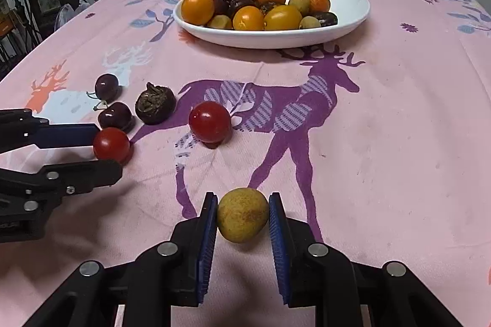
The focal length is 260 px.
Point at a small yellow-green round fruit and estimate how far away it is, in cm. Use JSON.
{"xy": [242, 208], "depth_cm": 10.8}
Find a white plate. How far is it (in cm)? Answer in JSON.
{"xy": [351, 6], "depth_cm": 29.5}
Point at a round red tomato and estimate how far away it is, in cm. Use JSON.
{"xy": [210, 118], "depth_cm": 17.7}
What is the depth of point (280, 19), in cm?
24.2
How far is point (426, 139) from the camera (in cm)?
16.4
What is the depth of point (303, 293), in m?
0.061
